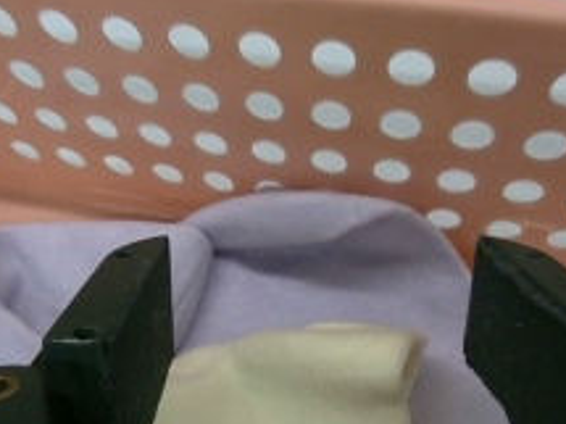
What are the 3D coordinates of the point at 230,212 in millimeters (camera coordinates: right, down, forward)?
(-14, 0, 149)

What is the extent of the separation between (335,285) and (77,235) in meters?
0.072

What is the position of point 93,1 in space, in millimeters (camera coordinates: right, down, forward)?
(-38, -42, 117)

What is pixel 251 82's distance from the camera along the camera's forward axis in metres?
0.124

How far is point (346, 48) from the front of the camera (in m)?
0.112

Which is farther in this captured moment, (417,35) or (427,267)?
(427,267)

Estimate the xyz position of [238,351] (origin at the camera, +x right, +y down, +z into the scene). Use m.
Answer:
(-0.009, 0.028, 0.113)

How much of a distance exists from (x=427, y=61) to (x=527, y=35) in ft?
0.057

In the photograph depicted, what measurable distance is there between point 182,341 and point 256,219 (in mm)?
37

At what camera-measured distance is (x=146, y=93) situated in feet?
0.440

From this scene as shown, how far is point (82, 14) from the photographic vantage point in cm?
12.0

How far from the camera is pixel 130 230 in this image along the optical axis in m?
0.155

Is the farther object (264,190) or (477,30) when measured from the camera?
(264,190)

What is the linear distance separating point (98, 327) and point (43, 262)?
0.308 feet

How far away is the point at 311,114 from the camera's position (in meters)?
0.127

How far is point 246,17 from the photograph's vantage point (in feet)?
0.365

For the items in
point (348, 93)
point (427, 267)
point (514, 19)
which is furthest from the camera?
point (427, 267)

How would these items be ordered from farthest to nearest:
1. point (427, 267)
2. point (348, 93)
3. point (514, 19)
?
point (427, 267)
point (348, 93)
point (514, 19)

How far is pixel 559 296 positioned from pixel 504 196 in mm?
58

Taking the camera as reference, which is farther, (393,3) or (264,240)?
(264,240)

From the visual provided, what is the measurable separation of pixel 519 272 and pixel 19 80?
4.78 inches

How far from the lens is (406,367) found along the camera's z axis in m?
0.106

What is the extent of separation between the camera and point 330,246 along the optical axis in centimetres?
14.1
